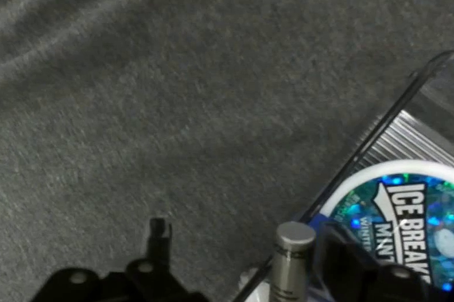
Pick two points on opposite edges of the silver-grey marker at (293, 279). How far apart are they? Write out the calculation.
Real size: about 1.5 cm
Edges: (269, 277), (308, 281)
Size in pixels = sqrt((308 - 269)^2 + (281 - 277)^2) = 39 px
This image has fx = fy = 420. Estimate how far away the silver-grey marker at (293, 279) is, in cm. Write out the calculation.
Depth = focal length * real size / size in pixels = 420 * 1.5 / 39 = 16.2 cm
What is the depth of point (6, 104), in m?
0.236
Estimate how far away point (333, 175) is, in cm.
22.4
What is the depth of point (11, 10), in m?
0.228
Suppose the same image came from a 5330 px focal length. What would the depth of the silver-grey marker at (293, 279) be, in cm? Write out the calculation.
Depth = focal length * real size / size in pixels = 5330 * 1.5 / 39 = 205.0 cm
